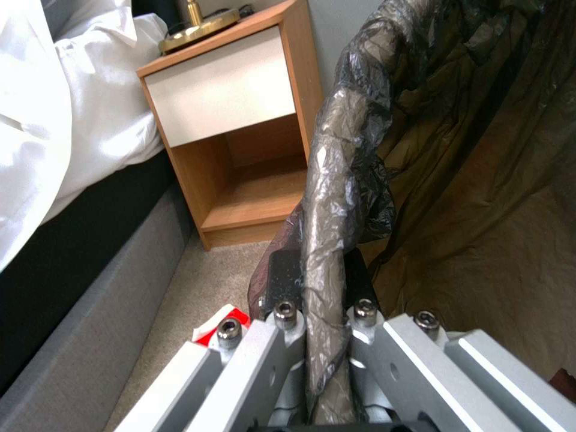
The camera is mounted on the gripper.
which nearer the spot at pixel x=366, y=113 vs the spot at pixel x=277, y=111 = The spot at pixel x=366, y=113.
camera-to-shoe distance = No shoe in view.
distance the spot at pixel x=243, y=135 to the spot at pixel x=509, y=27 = 886 mm.
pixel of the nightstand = x=239, y=120
